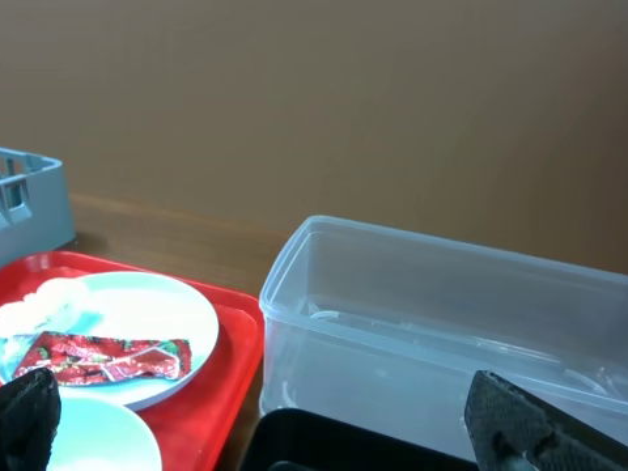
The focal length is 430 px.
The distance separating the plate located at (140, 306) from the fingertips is 35.1 cm.
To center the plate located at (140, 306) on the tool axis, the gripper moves 12.4 cm to the left and 16.9 cm down.
